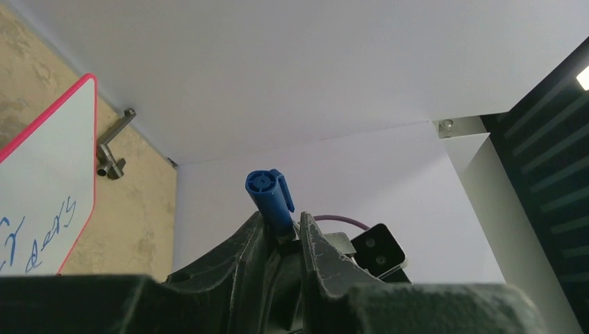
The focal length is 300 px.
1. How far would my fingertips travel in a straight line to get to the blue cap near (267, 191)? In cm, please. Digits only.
4.0
